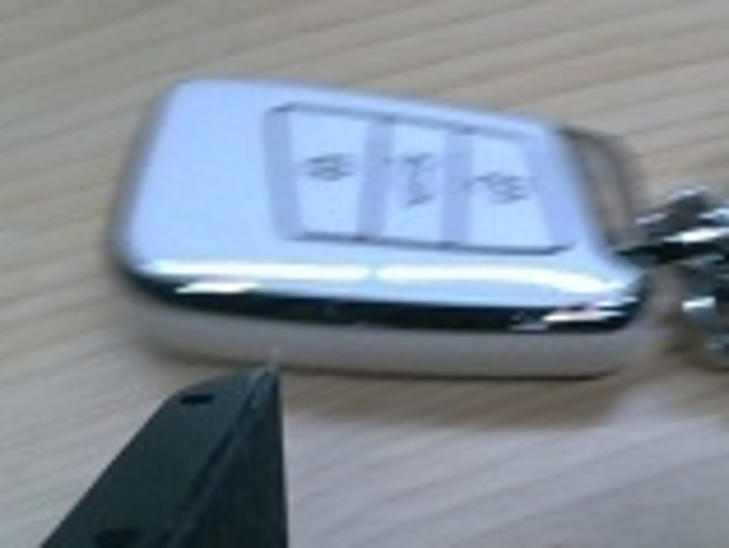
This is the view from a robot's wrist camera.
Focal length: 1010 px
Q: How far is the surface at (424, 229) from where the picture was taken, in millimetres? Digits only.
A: 124
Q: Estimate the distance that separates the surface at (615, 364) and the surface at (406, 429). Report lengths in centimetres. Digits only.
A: 2.7
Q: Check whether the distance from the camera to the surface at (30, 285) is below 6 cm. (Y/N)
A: N.
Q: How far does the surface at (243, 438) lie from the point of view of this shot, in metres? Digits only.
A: 0.084
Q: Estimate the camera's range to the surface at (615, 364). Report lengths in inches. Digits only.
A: 4.9
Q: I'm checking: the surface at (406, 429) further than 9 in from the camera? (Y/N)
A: N.
